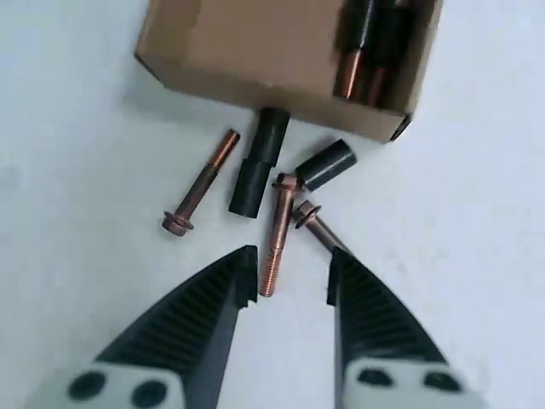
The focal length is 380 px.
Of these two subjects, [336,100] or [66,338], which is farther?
[66,338]

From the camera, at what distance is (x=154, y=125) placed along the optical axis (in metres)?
0.243

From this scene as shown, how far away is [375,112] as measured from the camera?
0.611 ft

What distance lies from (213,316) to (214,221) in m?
0.136

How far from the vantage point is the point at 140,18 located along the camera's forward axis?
25.2cm

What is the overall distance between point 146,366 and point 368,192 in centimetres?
16.9

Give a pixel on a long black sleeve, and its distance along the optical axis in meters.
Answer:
(256, 166), 0.219 meters

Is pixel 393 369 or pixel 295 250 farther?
pixel 295 250

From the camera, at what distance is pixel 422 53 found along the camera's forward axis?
17.9 centimetres

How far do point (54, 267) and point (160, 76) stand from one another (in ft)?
0.442

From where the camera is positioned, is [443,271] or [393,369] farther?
[443,271]

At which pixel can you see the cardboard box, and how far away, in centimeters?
(256, 52), 24.0 centimeters

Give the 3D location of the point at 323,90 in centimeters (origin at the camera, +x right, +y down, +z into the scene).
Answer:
(2.6, -6.9, 23.2)

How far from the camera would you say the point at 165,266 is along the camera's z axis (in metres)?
0.232

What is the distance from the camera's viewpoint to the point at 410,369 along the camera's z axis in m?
0.078

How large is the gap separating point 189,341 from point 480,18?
24.4cm

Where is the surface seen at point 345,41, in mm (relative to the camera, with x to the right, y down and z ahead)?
(38, -96, 226)

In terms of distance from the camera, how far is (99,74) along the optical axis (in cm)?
25.0

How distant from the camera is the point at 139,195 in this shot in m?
0.239

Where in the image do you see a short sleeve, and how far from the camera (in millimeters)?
(329,164), 213 millimeters
